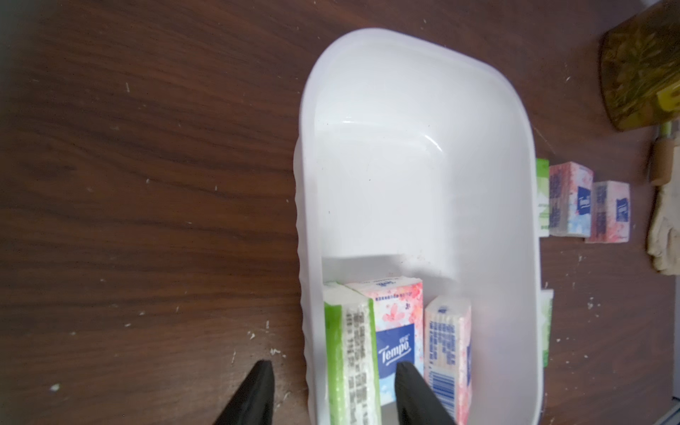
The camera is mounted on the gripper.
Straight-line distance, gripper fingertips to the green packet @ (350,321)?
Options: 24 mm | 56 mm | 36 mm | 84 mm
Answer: 24 mm
